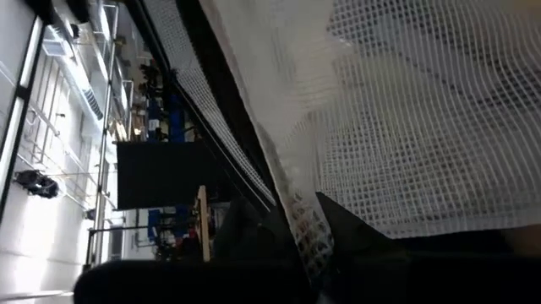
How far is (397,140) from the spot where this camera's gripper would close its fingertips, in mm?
88

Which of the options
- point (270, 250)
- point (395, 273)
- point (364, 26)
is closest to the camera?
point (395, 273)

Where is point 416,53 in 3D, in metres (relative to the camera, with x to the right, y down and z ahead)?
(0.090, -0.063, 0.169)

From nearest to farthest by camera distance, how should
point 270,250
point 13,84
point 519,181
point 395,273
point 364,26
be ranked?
point 395,273
point 270,250
point 519,181
point 364,26
point 13,84

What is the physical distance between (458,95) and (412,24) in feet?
0.176

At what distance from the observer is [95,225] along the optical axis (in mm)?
4470

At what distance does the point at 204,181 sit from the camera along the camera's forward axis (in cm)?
351.3

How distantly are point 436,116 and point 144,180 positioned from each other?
363.5 cm

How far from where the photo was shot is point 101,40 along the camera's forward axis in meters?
4.707

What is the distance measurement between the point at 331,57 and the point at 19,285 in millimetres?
4504

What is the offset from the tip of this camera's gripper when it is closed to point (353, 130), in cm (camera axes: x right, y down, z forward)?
(4.0, -3.4, 5.9)

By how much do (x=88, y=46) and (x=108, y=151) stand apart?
180.4 cm

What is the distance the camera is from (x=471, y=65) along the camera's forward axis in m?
0.161

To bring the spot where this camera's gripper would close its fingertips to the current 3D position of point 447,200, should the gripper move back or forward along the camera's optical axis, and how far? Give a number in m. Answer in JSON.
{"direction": "forward", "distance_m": 0.041}

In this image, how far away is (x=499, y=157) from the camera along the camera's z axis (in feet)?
0.492

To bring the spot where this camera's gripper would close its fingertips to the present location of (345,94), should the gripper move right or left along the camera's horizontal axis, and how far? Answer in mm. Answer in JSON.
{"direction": "right", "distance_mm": 36}

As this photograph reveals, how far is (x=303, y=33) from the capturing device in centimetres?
18.1

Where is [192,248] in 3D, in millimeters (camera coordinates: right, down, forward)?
(-758, 891, 2579)

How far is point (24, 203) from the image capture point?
326.4cm

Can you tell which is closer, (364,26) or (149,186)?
(364,26)

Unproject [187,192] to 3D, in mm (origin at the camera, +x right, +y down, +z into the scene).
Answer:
(-1071, 484, 3437)

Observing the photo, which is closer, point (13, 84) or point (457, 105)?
point (457, 105)

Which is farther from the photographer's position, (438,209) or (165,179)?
(165,179)

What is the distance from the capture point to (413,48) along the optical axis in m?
0.170

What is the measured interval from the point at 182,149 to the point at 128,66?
2423 mm

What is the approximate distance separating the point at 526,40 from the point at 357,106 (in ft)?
0.301

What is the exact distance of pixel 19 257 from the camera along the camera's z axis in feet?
10.351
